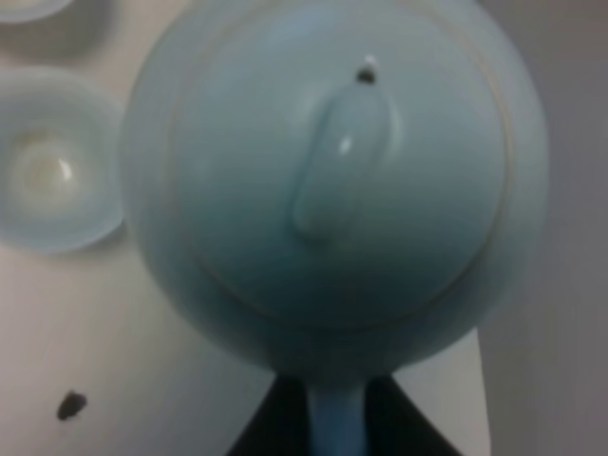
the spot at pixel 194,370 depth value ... 25 cm.
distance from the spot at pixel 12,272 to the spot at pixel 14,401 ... 5 cm.
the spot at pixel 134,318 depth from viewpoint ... 24 cm.
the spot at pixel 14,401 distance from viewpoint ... 22 cm.
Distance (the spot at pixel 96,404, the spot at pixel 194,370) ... 4 cm.
